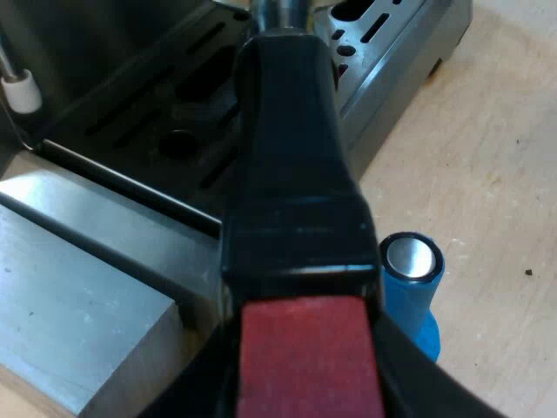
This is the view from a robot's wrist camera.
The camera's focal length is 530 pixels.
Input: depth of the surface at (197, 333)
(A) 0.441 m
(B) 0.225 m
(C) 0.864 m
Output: B
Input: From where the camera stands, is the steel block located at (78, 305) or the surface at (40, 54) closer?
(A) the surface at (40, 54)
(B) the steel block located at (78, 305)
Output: B
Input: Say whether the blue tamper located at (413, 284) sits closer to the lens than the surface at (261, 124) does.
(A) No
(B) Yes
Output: A
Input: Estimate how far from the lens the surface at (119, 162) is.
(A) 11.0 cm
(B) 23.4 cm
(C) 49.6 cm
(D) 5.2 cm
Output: B
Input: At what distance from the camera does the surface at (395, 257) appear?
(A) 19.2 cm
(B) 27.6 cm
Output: A
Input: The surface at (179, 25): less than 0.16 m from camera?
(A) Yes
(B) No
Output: B
